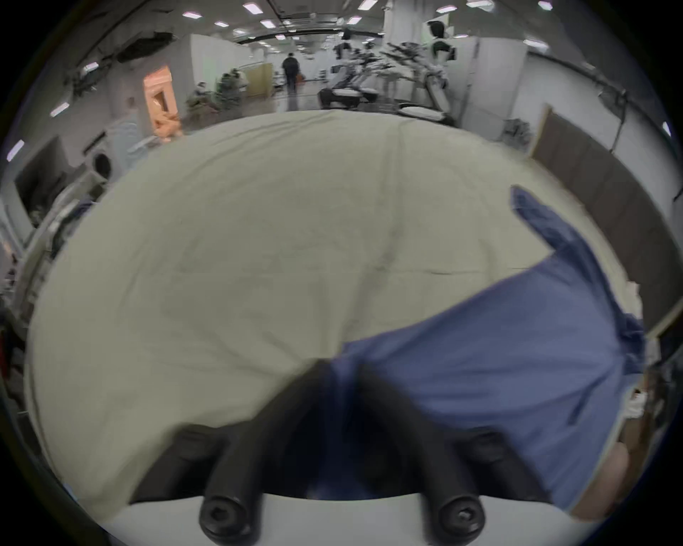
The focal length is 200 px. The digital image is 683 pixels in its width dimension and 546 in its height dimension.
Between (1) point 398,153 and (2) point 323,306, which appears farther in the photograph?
(1) point 398,153

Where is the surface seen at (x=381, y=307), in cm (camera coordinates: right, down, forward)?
(2.8, 2.3, 13.5)

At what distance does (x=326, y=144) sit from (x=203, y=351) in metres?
0.44

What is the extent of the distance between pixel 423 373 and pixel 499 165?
58.2 centimetres

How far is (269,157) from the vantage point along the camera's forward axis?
1.150 ft

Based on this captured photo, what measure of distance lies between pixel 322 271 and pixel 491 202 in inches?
10.72

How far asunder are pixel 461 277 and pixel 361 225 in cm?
10.4

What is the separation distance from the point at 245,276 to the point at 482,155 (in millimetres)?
656

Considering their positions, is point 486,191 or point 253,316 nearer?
point 253,316

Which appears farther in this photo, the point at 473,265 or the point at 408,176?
the point at 408,176

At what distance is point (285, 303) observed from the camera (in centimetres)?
13.9

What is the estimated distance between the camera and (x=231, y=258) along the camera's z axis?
0.17 metres

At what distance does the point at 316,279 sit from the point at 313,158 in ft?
0.90

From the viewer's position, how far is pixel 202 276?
0.16 meters

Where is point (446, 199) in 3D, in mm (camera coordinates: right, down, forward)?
(137, -97, 230)

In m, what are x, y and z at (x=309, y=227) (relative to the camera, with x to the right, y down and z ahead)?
(-0.031, -0.046, 0.192)

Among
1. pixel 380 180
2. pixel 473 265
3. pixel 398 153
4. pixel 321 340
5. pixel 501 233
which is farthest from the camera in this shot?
pixel 398 153

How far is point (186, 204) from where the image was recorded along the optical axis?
25.5 centimetres

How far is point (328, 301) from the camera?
139 mm

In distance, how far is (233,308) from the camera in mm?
136

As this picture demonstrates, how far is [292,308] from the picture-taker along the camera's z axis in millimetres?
136

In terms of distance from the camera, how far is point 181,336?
0.389 feet

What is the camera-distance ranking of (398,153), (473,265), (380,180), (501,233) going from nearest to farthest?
(473,265), (501,233), (380,180), (398,153)
